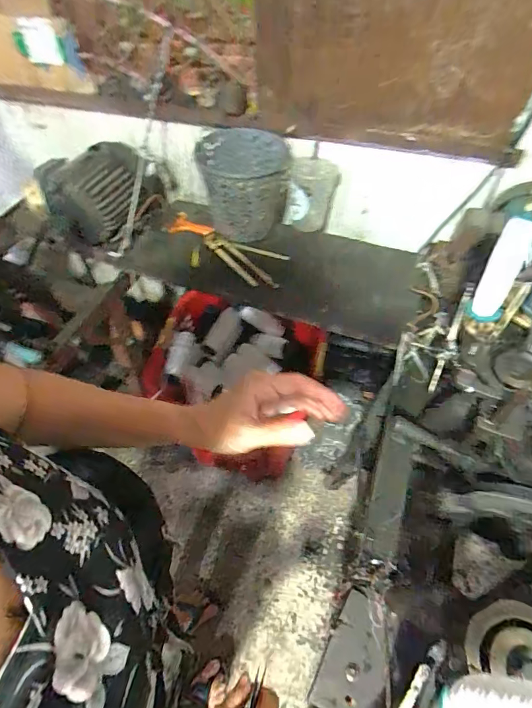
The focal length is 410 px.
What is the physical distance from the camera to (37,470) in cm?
26.5

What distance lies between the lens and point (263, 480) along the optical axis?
135.6 cm

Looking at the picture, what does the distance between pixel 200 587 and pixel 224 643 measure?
0.508 ft

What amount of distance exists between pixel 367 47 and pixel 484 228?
0.400 m

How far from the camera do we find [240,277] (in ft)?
2.871

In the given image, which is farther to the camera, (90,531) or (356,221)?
(356,221)

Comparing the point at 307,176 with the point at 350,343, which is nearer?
the point at 307,176

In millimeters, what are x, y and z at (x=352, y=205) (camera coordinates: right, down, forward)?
(218, -377, 1039)

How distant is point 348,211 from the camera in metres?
1.055

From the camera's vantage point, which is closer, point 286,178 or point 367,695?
point 367,695

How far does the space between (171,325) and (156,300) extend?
47.5 centimetres

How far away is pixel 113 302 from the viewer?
957mm

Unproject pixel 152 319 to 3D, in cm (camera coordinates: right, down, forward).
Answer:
(-44.6, -13.6, 160.5)

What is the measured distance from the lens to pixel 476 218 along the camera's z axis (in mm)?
830

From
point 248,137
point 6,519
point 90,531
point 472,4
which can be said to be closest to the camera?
point 6,519

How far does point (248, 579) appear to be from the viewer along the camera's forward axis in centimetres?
120.4

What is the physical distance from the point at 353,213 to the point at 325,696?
96.6 cm

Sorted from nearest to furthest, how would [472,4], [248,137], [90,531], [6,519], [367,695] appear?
[6,519]
[90,531]
[367,695]
[472,4]
[248,137]

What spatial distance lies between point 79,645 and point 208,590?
109.2 centimetres

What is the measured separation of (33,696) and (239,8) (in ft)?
4.554

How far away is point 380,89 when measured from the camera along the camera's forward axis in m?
0.806

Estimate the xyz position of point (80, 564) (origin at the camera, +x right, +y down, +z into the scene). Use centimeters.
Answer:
(-11.2, 12.7, 24.8)

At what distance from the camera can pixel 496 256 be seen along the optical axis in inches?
20.24
